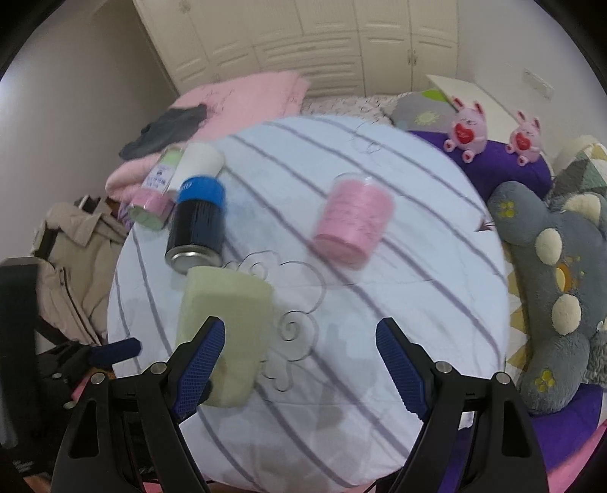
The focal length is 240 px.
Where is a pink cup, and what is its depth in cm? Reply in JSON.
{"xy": [359, 209], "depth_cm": 18.9}
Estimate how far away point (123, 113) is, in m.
1.78
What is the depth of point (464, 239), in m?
0.21
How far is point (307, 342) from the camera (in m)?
0.20
